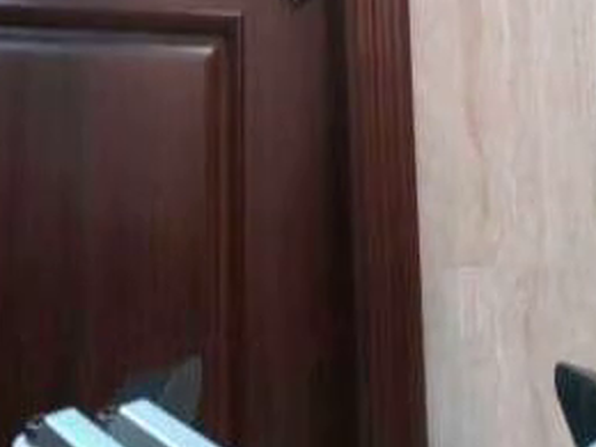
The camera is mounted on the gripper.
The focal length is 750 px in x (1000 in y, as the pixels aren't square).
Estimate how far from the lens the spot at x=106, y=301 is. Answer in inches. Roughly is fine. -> Somewhere near 36 inches.
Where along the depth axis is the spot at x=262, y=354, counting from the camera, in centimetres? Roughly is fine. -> 95 centimetres from the camera.
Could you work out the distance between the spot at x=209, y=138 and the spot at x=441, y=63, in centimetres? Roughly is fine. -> It's about 30 centimetres.
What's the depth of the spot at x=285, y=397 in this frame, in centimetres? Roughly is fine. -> It's about 95 centimetres away.
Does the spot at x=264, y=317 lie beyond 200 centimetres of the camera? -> No.
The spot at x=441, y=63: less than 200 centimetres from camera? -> Yes.
